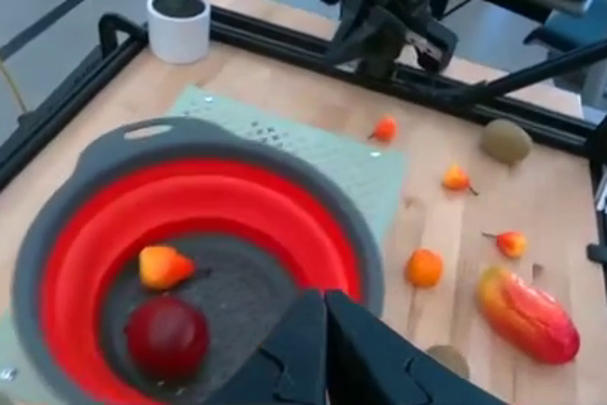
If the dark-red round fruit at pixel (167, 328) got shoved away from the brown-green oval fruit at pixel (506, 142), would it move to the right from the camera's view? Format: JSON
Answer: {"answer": "no"}
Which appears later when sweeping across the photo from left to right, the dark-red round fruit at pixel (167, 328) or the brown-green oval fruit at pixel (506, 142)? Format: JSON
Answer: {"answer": "the brown-green oval fruit"}
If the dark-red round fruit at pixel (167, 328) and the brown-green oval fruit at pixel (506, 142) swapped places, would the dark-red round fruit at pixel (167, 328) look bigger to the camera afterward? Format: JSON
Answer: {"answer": "no"}
